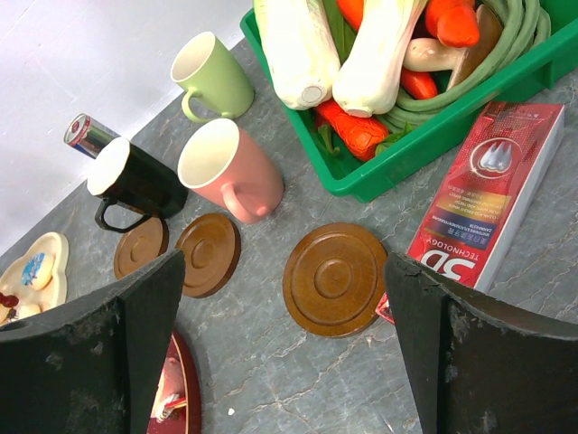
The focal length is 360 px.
1. between the spot at (59, 195) and the spot at (70, 262) which is further from camera
Farther: the spot at (59, 195)
2. Please tell me the depth of the spot at (85, 228) as seen from the camera. (in cm)
It's roughly 66.1 cm from the lens.
3. Give me the depth of the spot at (306, 74). (in cm)
I'd say 33.2 cm.
4. Which is closest to the camera between the spot at (421, 104) and the spot at (148, 403)?
Looks like the spot at (148, 403).
5. What's the camera depth reading for the spot at (99, 98)? (in cm)
The camera is 66.4 cm from the spot at (99, 98).
6. I need the actual distance from the spot at (306, 74) to the spot at (59, 195), not the on-screen one. (in cm)
I'd say 70.4 cm.
7. how far is the spot at (85, 228) from the spot at (99, 98) in real life
(in cm)
Best guess: 24.7 cm.
